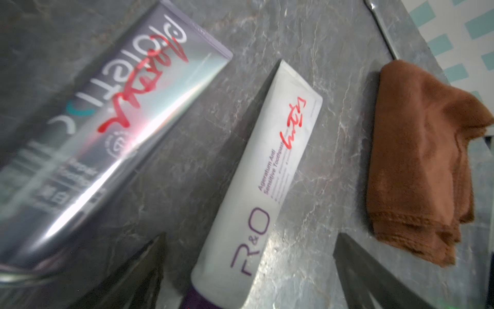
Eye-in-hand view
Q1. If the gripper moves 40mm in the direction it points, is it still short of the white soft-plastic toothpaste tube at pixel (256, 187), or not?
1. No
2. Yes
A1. 1

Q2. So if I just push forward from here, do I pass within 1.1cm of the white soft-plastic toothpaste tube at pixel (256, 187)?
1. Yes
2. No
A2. 2

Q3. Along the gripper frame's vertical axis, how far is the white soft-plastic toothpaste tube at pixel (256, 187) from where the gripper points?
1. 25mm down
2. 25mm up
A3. 2

